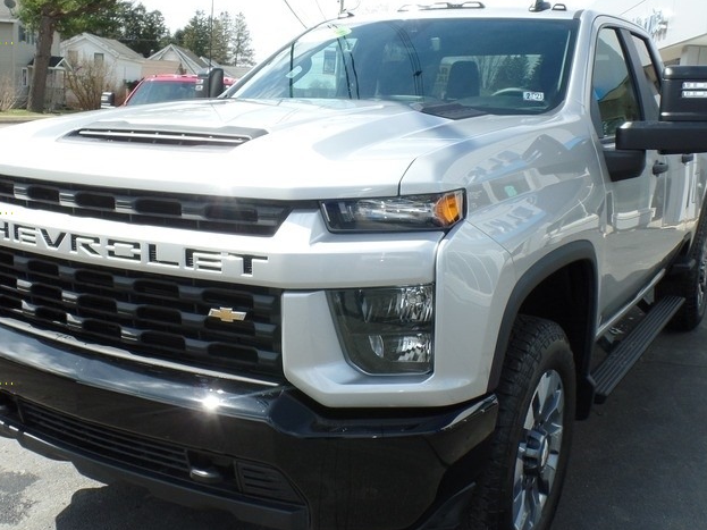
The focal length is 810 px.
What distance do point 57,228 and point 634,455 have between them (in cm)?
279

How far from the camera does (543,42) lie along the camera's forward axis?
11.5ft

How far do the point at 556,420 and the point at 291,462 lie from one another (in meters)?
1.16

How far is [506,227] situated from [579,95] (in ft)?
3.87

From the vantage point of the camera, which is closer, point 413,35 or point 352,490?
point 352,490

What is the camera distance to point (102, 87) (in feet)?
140

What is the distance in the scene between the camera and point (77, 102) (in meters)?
47.9

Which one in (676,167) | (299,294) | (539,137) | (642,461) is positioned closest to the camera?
(299,294)

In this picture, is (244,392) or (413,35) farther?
(413,35)

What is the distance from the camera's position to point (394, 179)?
2106 millimetres

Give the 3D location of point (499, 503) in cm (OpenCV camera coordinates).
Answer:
(43, 70, 240)

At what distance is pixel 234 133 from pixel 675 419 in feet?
9.94

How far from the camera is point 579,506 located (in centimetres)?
328

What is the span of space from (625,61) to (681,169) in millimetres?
872

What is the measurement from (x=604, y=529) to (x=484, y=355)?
52.0 inches

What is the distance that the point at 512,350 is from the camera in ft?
8.19

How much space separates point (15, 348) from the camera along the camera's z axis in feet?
8.38

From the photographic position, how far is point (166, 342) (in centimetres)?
234

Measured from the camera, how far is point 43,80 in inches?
1613

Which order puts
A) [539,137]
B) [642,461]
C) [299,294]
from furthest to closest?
[642,461] → [539,137] → [299,294]

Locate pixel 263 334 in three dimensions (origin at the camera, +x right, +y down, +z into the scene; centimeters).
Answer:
(-24, 18, 217)

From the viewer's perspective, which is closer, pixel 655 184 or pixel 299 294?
pixel 299 294

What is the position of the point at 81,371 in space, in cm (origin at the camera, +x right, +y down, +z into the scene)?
(-80, 31, 238)
